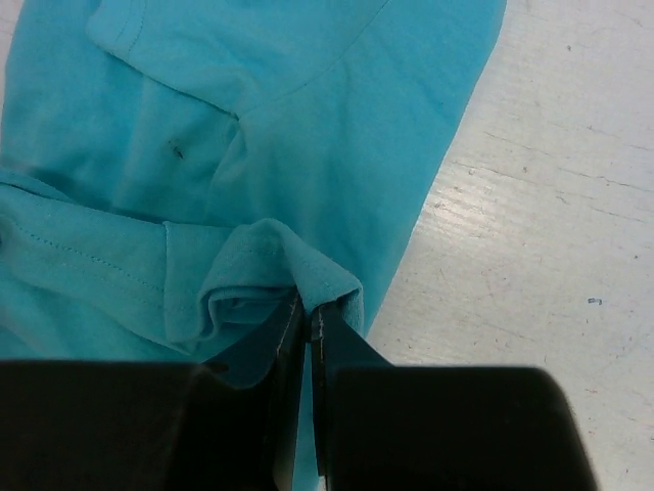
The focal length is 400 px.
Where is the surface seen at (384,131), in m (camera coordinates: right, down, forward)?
(0.024, -0.050, 0.166)

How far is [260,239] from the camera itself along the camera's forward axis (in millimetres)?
148

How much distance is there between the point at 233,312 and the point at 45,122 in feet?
0.386

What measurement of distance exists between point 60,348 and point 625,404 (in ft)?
0.859

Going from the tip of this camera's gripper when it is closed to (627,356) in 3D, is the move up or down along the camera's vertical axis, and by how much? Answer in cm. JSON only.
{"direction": "down", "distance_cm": 3.4}

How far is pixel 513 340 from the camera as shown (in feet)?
0.631

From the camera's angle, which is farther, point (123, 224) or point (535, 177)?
point (535, 177)

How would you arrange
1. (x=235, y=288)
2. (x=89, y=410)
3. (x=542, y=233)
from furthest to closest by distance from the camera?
(x=542, y=233) > (x=235, y=288) > (x=89, y=410)

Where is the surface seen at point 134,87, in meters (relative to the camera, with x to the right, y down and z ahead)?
(-0.083, -0.071, 0.171)

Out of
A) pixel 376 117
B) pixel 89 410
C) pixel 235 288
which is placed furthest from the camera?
pixel 376 117

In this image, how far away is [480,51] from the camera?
0.162 meters

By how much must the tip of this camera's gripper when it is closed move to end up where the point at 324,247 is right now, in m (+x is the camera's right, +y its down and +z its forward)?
(0.005, -0.019, 0.026)

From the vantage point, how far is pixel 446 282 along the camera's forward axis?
0.189 m

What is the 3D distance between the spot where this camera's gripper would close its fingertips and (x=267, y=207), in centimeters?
4.5

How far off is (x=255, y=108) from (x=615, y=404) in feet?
0.719

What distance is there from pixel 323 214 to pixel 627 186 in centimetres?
14.1

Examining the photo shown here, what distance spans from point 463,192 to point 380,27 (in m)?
0.079

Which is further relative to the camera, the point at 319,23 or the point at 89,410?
the point at 319,23

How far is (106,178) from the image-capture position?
6.90 inches

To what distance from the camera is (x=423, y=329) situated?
193 mm

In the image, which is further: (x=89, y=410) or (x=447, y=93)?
(x=447, y=93)

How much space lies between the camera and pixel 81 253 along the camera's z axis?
14.8cm

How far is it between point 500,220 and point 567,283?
0.045 meters

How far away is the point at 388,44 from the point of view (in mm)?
160

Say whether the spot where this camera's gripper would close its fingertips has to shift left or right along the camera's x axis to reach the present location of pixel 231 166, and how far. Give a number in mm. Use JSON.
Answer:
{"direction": "left", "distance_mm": 33}

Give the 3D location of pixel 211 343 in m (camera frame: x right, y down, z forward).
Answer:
(-0.047, 0.037, 0.163)

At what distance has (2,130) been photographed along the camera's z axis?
17.4cm
